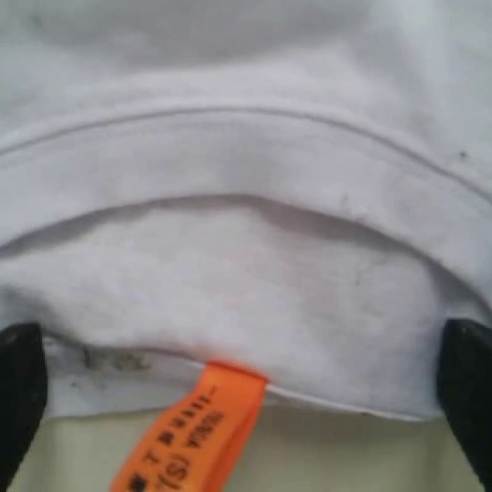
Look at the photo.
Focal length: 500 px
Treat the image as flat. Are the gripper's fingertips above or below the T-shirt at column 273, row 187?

below

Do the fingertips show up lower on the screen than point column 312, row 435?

no

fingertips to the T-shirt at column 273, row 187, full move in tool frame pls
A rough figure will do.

right: 6 millimetres; up: 41 millimetres; forward: 5 millimetres

